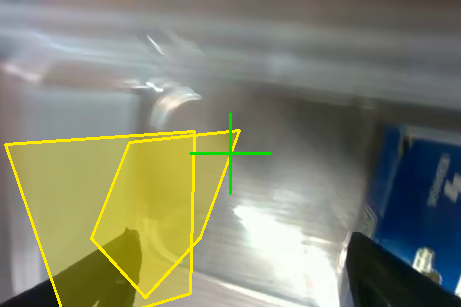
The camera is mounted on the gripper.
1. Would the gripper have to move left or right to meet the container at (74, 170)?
left
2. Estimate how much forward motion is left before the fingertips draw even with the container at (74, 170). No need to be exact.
82 millimeters
